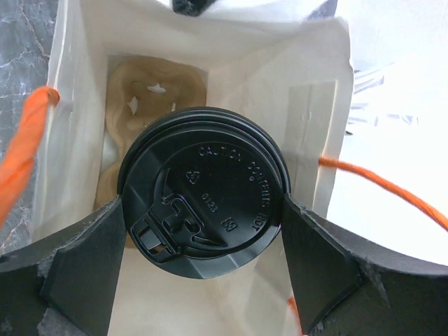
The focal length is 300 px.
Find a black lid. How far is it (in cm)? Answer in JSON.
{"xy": [204, 178], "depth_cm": 14.1}
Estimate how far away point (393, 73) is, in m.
0.401
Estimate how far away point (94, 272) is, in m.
0.102
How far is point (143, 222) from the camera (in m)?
0.144
